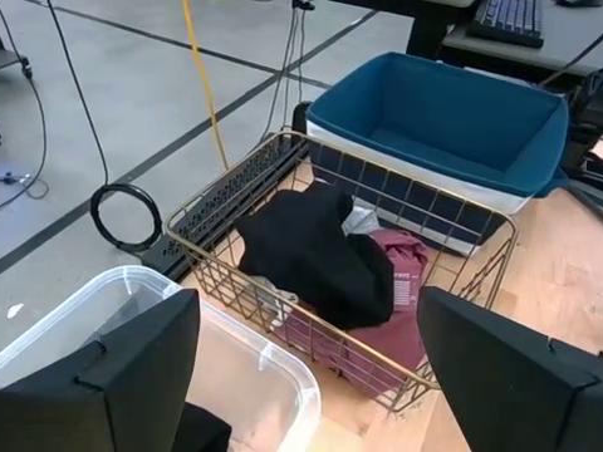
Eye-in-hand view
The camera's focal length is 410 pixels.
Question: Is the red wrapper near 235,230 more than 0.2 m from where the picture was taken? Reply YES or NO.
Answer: Not in the image

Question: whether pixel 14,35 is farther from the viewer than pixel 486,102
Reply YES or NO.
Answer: YES

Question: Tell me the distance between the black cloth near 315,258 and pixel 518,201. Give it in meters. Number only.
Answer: 0.23

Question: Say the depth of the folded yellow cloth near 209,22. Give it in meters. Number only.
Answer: Not in the image

